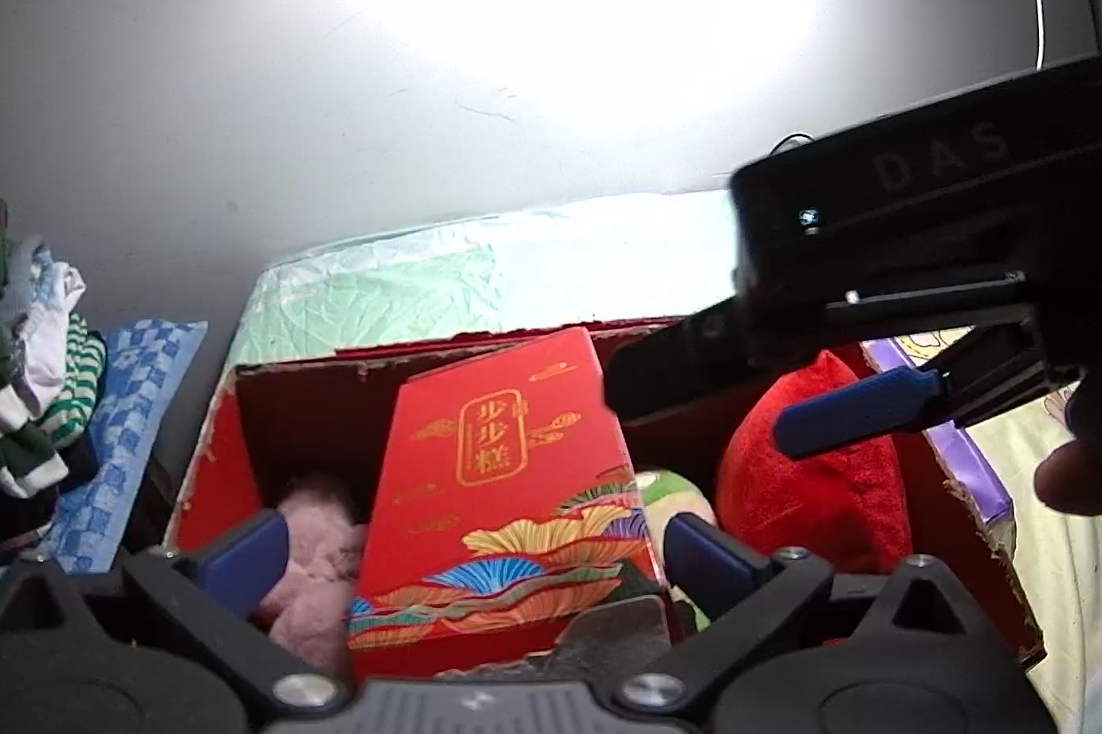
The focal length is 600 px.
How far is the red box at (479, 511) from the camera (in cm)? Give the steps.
True size ≈ 7.8 cm
Opposite edges: (367, 545), (631, 467)
Size in pixels = √((631 - 367)² + (545 - 467)²) = 275 px
Distance from the camera = focal length · true size / size in pixels = 600 · 7.8 / 275 = 17.0 cm
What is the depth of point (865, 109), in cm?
58.2
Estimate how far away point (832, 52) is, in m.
0.536
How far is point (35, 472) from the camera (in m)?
0.321
